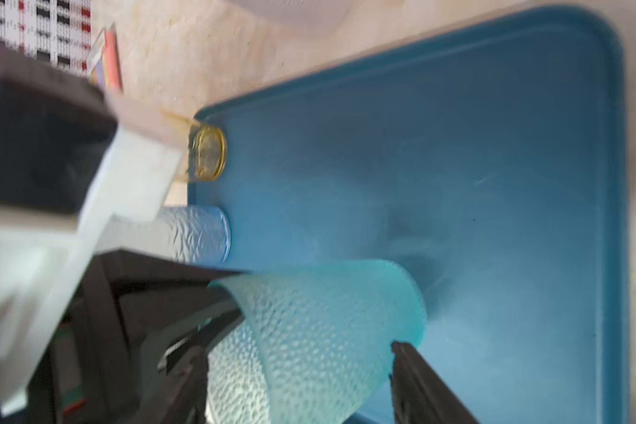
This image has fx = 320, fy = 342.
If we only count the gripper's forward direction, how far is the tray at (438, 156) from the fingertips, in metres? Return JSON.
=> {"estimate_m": 0.142}
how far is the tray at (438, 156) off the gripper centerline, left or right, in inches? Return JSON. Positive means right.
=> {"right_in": 3.8}
